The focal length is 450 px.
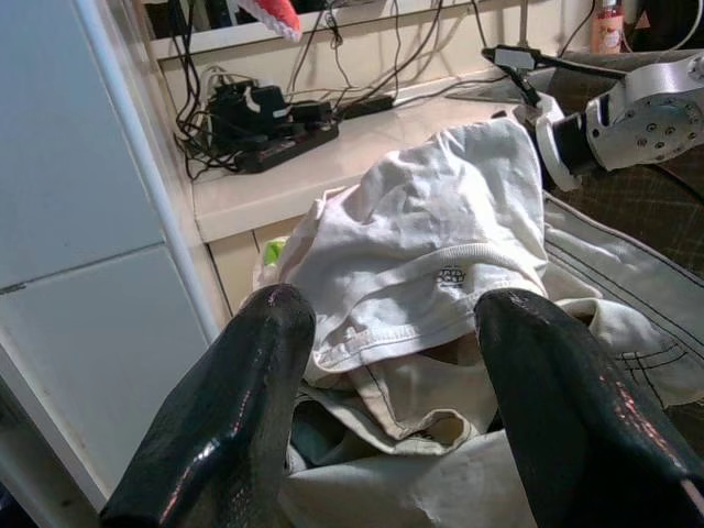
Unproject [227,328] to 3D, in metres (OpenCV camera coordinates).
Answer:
(-0.023, 0.011, 0.079)

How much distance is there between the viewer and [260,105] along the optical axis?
0.923 m

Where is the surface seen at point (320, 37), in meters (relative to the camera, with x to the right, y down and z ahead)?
(-0.081, -0.537, 1.024)

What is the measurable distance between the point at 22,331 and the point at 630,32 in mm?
1381

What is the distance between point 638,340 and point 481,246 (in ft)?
0.342

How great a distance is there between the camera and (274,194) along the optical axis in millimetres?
630

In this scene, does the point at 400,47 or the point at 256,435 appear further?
the point at 400,47

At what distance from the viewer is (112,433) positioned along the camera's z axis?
1.194 ft

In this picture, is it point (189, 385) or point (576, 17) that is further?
point (576, 17)

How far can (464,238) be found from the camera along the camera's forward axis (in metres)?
0.276

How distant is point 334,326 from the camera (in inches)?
11.07

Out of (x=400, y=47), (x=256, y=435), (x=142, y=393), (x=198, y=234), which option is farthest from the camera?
(x=400, y=47)

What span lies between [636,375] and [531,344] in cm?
22.5

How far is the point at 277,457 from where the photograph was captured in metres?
0.074

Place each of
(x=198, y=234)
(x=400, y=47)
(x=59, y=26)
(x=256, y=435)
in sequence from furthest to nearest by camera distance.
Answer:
(x=400, y=47) → (x=198, y=234) → (x=59, y=26) → (x=256, y=435)

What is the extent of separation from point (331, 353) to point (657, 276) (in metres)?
0.211

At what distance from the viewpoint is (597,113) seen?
0.327 m

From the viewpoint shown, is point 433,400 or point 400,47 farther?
point 400,47

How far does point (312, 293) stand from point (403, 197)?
3.60 inches

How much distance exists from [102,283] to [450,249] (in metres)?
0.245

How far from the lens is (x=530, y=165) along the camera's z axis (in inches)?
12.03

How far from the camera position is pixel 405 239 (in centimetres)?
28.7

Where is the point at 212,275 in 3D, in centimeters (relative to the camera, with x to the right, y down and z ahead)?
(-18.6, 0.9, 58.0)
